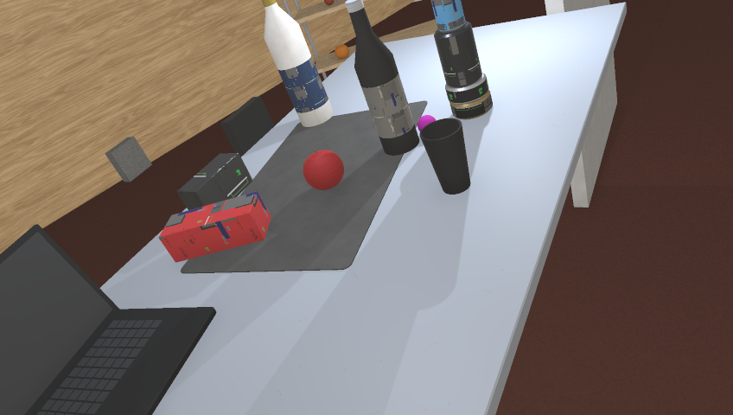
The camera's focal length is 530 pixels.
(1) When you look at this photo, can you tell me which of the two, the cup near (447,154) or the bottle near (381,86), is positioned farther away from the camera that took it? Tell me briefly.
Solution: The bottle is further.
(2) When you look at this photo, can you tell me which of the two, the can near (459,56) or the spot at (113,382), is positioned farther away from the camera that took it? Tell me briefly.
Solution: The can near (459,56) is further.
(3) When you look at this photo, can you tell me which of the two, the spot at (692,283) or the spot at (223,170), is positioned farther away from the camera that took it? Tell me briefly.
Solution: The spot at (692,283) is further.
(4) When you look at this photo, can you tell me which of the two, the spot at (466,108) or the spot at (570,296), is positioned farther away from the camera that took it? Tell me briefly.
Solution: The spot at (570,296) is further.
(5) When you look at this photo, can you tell me which of the two, the spot at (92,352) or the spot at (678,320), is positioned farther away from the camera that took it? Tell me briefly.
Solution: The spot at (678,320) is further.
(6) How far apart, point to point, are the bottle near (381,86) and the can near (459,56)? No need to be exact. Tell me briefly.
Solution: That's roughly 17 cm.
(7) Based on this photo, what's the distance between the cup near (447,154) and the spot at (678,320)? No need to be exact. Tell me briefly.
Solution: Estimated: 118 cm.
